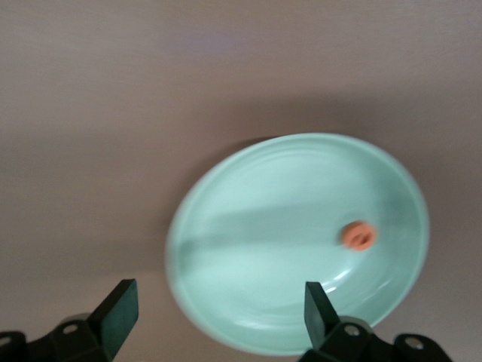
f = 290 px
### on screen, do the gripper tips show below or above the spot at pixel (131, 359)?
Above.

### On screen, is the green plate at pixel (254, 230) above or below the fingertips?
Above.

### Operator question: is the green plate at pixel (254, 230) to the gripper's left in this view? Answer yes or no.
No.

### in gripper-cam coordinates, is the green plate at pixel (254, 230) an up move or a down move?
Up.

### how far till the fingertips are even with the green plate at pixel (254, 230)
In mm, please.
74 mm.

